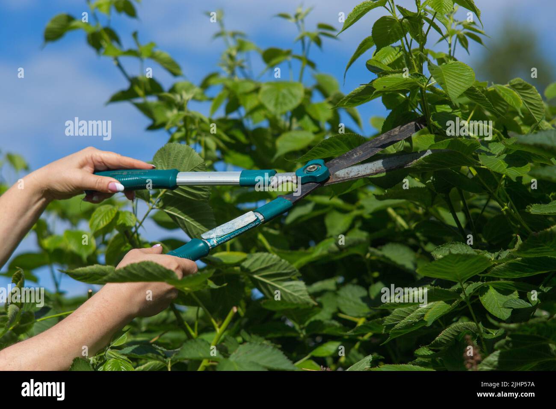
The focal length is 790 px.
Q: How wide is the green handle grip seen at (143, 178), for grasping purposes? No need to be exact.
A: 26 mm
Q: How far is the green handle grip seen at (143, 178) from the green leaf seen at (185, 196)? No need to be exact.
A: 90 mm
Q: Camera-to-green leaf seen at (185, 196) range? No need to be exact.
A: 1240 mm
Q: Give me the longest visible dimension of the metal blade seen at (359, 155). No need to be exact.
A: 218 mm
